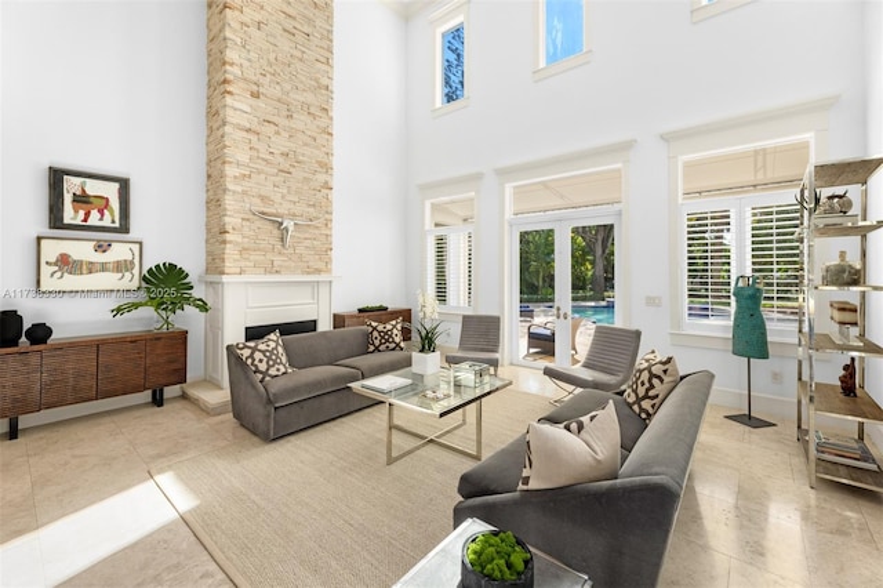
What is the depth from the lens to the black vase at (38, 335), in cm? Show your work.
Edges: (24, 334), (52, 334)
Physical span across the line of sight ≈ 26.4 cm
Span in the image = 52 − 24 = 28 px
Focal length ≈ 380 px
Depth = focal length × physical span / span in the image = 380 × 26.4 / 28 = 358.3 cm
